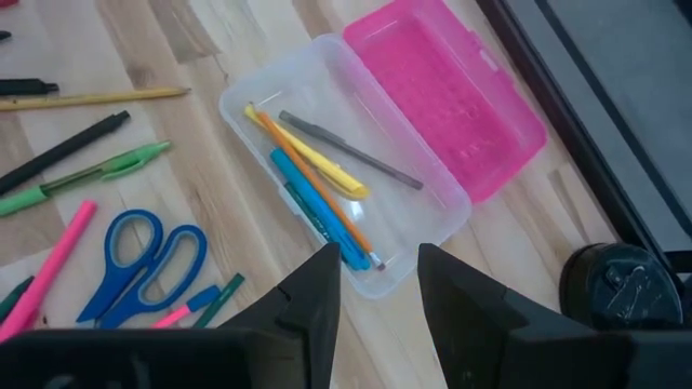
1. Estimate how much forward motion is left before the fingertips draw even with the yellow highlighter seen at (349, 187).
Approximately 20.6 centimetres.
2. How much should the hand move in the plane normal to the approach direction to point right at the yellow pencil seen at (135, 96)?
19.5 centimetres left and 3.1 centimetres up.
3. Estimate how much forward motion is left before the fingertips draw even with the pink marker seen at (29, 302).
Approximately 10.9 centimetres.
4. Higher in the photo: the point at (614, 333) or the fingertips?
The fingertips.
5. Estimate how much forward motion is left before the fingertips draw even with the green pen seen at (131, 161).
Approximately 18.2 centimetres.
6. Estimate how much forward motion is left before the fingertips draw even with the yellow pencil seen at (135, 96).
Approximately 21.9 centimetres.
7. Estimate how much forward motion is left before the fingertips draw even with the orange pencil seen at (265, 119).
Approximately 22.4 centimetres.
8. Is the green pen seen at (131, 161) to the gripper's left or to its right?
Left.
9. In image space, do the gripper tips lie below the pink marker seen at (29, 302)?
No.
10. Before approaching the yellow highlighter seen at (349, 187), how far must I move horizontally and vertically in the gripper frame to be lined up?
0.9 centimetres left and 4.8 centimetres down.
